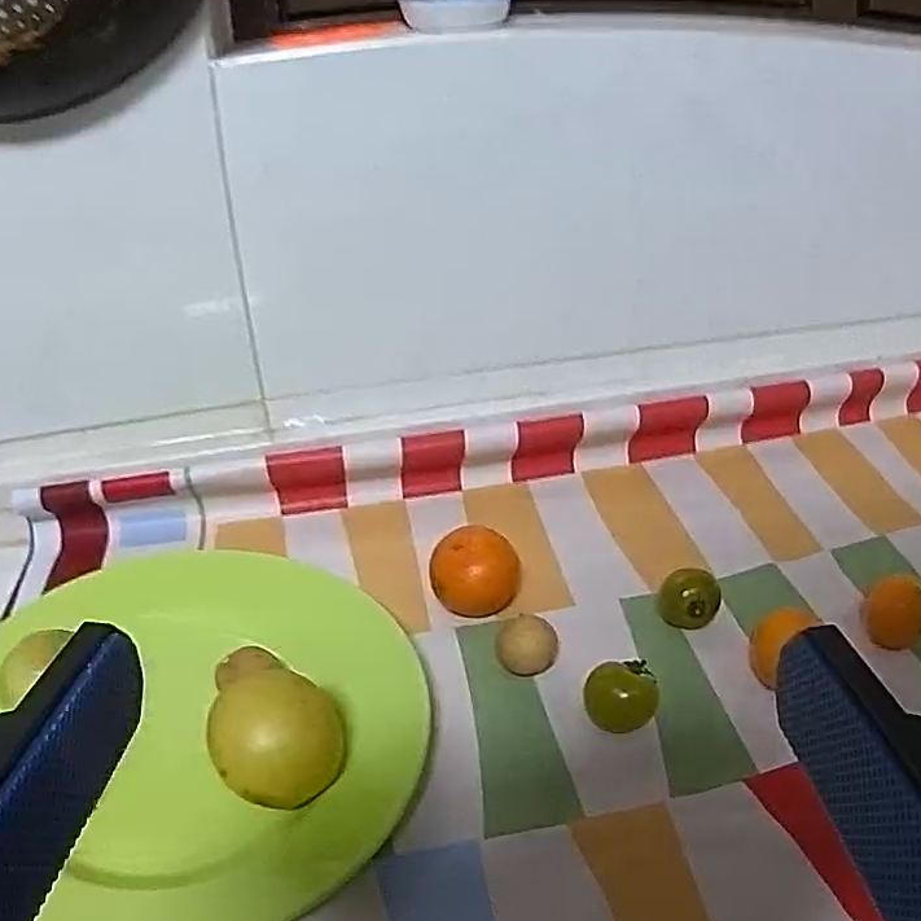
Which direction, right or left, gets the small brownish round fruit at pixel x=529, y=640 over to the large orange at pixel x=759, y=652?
Right
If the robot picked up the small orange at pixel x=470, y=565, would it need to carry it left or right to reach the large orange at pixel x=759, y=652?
Right
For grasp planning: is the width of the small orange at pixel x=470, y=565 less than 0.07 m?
Yes
